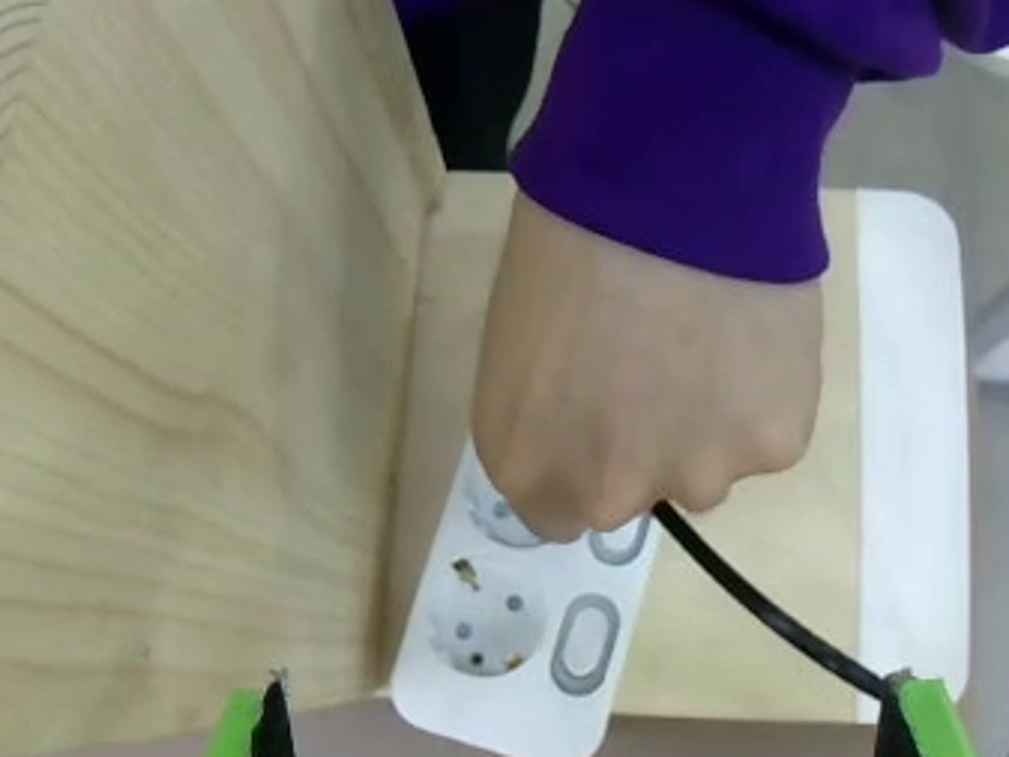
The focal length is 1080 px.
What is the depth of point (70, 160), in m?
0.14
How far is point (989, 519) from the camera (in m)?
1.29
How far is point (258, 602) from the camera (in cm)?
24.8
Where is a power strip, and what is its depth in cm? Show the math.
Pixel: (534, 635)
Edge pixels: (422, 580), (628, 646)
Size in pixels = √((628 − 422)² + (646 − 580)²) = 216 px
Actual size ≈ 6.7 cm
Distance from the camera = focal length × actual size ÷ size in pixels = 1080 × 6.7 ÷ 216 = 33.5 cm
